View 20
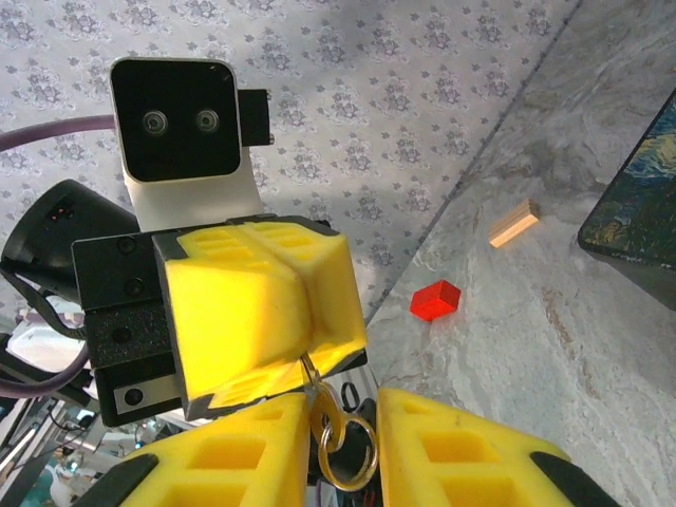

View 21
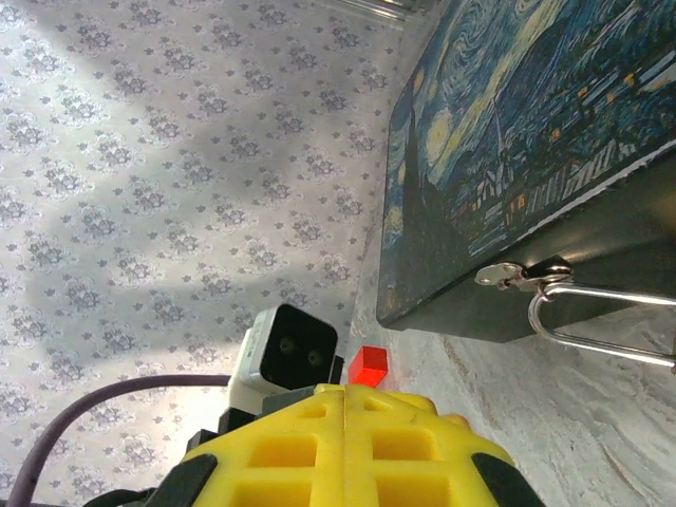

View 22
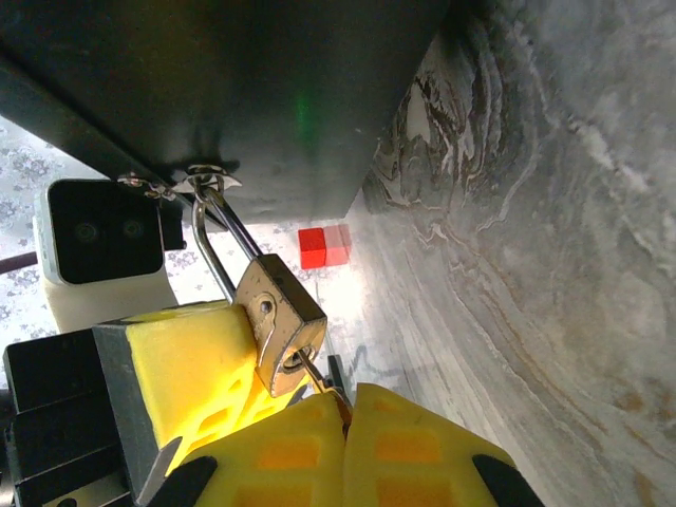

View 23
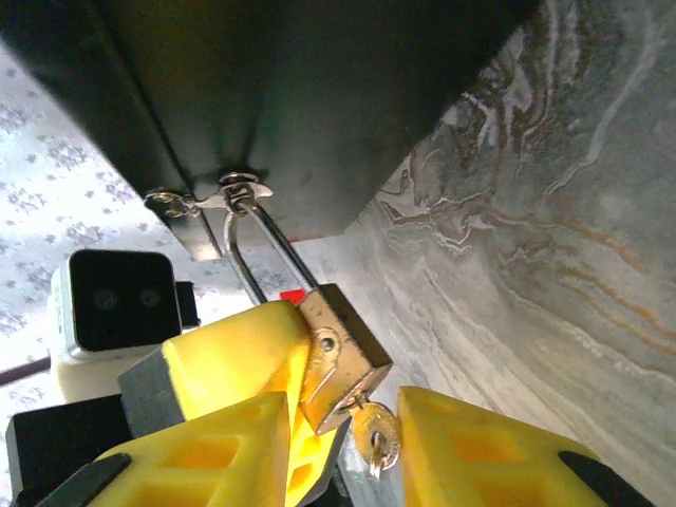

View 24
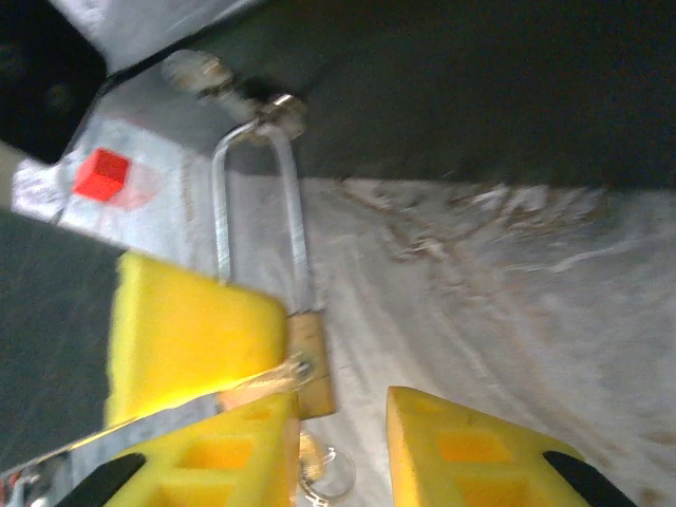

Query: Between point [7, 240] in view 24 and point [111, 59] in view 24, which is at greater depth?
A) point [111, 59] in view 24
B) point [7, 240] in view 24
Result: A
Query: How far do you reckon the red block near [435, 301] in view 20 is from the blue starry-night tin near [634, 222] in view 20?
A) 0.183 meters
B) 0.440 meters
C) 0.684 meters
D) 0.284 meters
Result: D
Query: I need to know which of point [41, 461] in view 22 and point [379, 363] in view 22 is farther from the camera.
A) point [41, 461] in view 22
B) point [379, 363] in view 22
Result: B
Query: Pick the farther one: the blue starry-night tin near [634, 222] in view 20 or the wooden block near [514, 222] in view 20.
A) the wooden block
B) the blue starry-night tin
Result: A
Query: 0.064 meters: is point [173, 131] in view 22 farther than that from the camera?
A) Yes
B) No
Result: A
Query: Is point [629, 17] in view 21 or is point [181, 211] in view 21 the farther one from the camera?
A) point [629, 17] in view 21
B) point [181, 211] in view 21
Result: B
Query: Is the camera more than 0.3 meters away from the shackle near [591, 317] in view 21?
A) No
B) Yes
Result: A
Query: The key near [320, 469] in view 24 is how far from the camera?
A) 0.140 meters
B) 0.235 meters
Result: A
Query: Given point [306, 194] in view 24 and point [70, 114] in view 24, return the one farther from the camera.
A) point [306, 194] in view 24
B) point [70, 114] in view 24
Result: A
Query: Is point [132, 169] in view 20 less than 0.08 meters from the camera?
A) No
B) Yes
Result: A
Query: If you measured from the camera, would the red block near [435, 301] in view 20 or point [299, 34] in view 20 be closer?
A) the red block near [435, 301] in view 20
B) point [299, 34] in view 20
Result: A
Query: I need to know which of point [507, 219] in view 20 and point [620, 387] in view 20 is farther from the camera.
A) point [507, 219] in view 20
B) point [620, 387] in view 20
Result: A
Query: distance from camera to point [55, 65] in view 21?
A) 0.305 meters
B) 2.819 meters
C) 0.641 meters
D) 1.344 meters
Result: C
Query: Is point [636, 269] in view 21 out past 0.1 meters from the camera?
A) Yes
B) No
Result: A
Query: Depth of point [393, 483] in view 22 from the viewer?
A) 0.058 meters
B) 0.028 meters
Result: A
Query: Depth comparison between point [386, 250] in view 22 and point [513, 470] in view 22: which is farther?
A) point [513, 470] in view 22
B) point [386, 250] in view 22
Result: B
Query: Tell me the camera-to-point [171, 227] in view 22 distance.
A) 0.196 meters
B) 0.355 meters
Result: A
